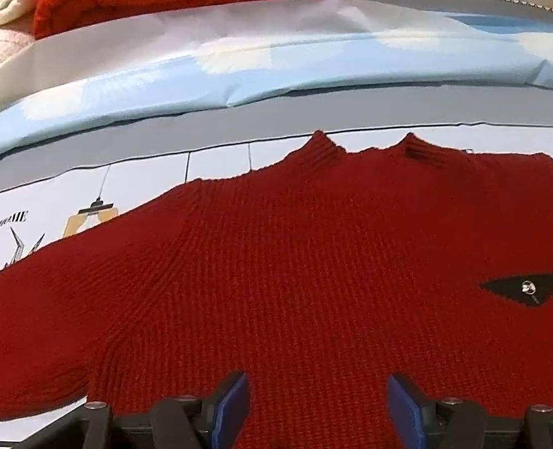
Q: Depth order question: does the spot at pixel x=92, y=40 come after the small dark red knit sweater at pixel x=350, y=266 going away from the camera? Return a boolean.
A: true
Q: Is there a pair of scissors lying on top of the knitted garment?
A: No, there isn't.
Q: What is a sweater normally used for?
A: It is worn on the upper body to keep a person warm.
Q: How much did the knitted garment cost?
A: The photo can't tell us what it cost.
Q: Camera-to-spot at pixel x=398, y=47 range in centimetres? Answer in a sentence.
A: The distance from the camera to the spot at pixel x=398, y=47 is 61.4 cm.
Q: whether the black triangular badge at pixel x=525, y=289 is farther from the viewer than the light blue sheet at pixel x=333, y=56
Return a boolean.
A: false
